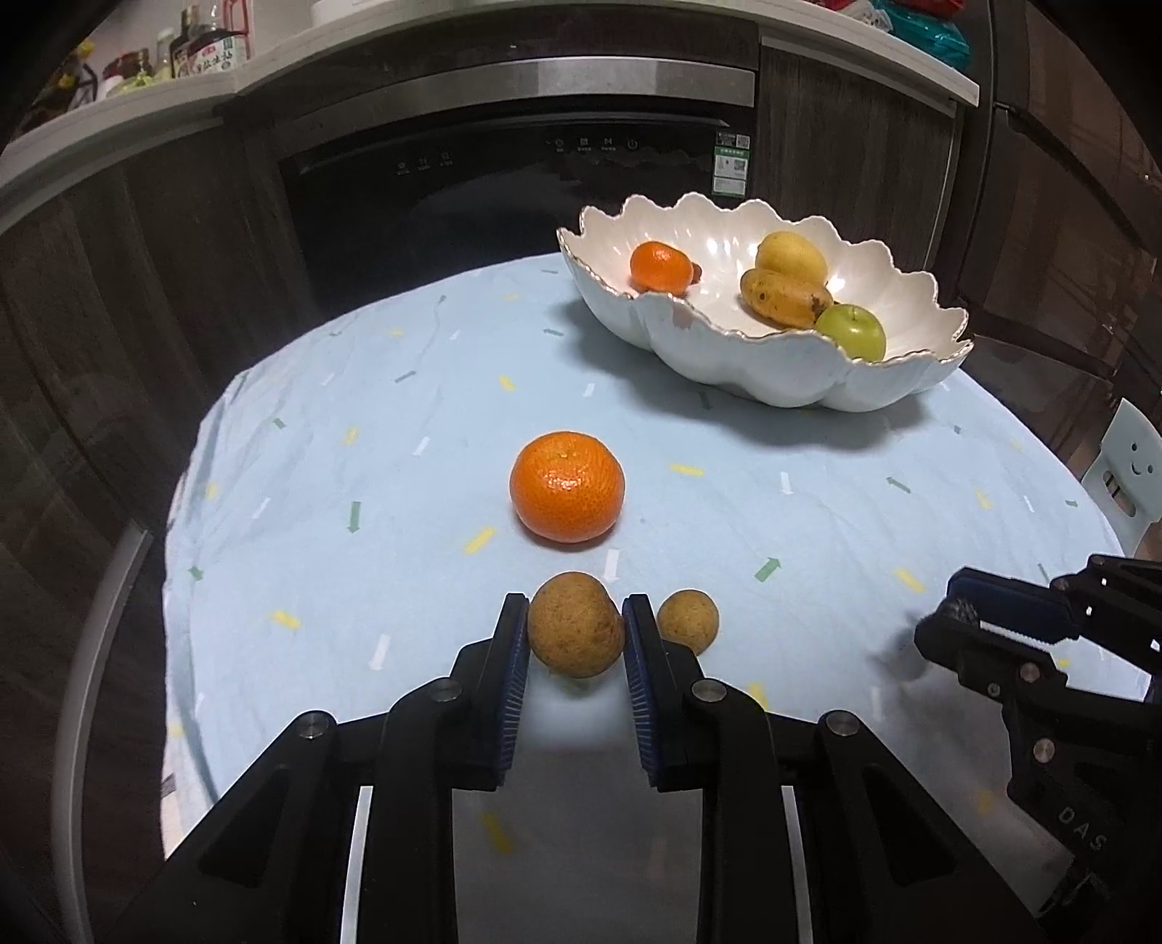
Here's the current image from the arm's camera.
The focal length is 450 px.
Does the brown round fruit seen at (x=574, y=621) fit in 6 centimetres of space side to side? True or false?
true

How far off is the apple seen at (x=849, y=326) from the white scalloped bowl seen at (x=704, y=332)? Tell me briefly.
About 11.1 centimetres, straight-line.

